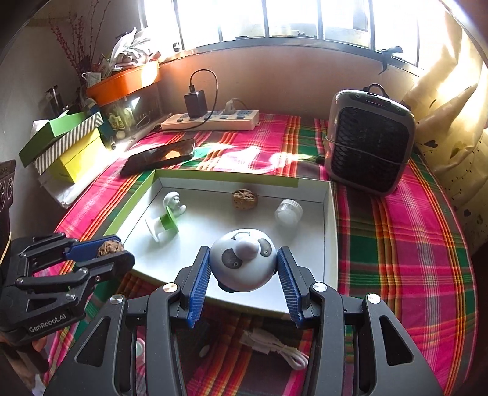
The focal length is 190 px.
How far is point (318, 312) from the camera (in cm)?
6.5
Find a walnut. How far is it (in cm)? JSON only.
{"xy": [244, 199], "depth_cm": 20.6}
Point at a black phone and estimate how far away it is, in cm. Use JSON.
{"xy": [180, 151], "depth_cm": 33.0}
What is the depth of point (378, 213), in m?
0.199
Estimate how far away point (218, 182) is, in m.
0.239
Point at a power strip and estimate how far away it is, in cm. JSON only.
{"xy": [243, 120], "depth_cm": 37.7}
